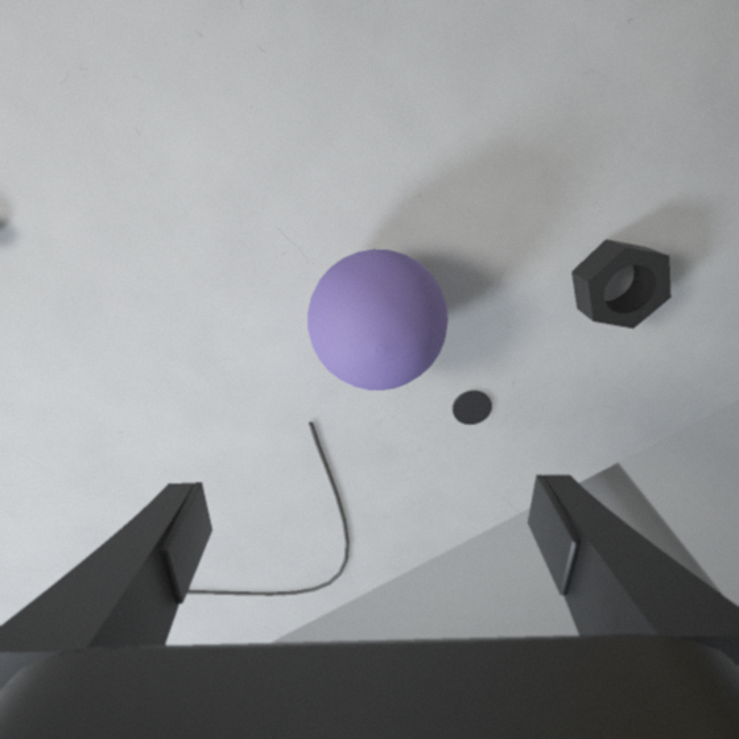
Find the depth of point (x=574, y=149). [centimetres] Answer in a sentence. The depth is 20.9cm.
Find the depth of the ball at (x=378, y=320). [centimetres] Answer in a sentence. The depth is 17.9cm.
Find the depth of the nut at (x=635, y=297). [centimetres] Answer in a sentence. The depth is 23.2cm.
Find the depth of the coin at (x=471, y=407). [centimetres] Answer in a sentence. The depth is 27.1cm.
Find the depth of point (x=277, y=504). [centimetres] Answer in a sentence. The depth is 30.9cm.
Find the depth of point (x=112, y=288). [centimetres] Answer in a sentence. The depth is 23.8cm.
